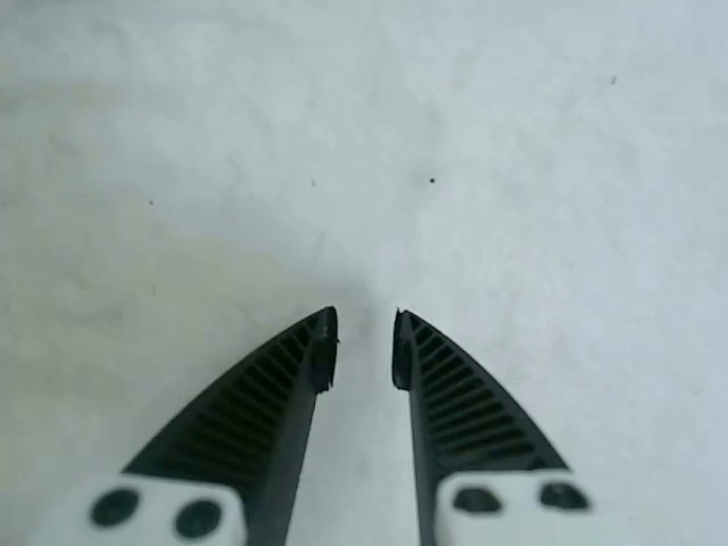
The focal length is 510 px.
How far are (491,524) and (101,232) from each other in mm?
140

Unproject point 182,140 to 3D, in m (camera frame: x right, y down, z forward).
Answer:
(-0.060, -0.041, 0.161)

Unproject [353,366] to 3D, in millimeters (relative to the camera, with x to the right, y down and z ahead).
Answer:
(-7, 32, 174)

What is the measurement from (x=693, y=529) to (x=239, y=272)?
193 millimetres

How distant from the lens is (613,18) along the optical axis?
177mm

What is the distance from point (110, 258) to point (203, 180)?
1.46 inches

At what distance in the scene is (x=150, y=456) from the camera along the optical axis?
0.273 feet

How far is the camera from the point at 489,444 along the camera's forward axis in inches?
3.65

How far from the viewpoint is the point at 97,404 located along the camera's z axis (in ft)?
0.531

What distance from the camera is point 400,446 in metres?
0.177

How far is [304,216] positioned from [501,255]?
0.069m

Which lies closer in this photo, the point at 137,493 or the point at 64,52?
the point at 137,493

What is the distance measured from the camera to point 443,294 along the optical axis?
0.177 m

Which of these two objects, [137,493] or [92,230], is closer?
[137,493]

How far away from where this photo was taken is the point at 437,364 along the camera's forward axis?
0.111 metres

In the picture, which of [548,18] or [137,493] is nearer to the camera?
[137,493]

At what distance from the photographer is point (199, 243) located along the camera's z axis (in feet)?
0.537

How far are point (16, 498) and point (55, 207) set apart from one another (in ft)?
0.289

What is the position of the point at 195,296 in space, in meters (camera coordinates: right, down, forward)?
(-0.058, 0.007, 0.164)

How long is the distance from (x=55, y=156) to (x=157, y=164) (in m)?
0.030

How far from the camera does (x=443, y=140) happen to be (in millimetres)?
174
